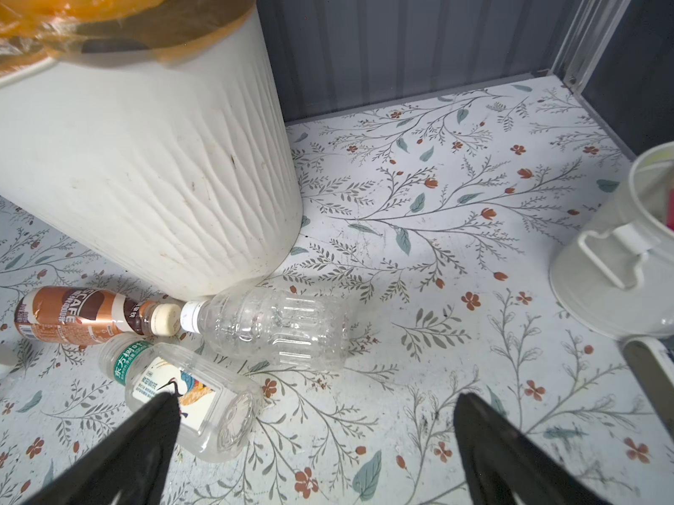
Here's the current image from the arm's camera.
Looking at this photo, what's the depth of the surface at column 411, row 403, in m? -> 0.246
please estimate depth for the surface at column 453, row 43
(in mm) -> 436
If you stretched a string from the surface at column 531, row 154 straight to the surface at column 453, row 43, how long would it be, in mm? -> 205
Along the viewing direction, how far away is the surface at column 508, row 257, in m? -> 0.300
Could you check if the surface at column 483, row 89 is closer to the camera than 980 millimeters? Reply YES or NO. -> YES
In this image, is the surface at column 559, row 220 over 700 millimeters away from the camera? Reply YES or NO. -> NO
